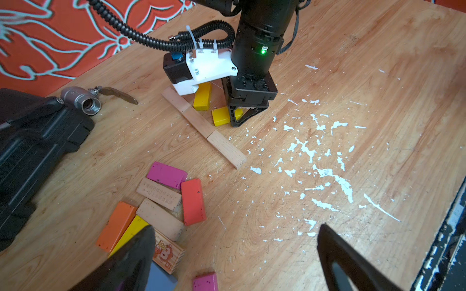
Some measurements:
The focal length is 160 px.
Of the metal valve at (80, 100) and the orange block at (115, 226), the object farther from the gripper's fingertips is the metal valve.
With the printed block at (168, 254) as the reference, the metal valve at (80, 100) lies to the left in the picture.
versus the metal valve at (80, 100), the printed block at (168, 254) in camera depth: closer
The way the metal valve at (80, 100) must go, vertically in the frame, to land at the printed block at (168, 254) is down.
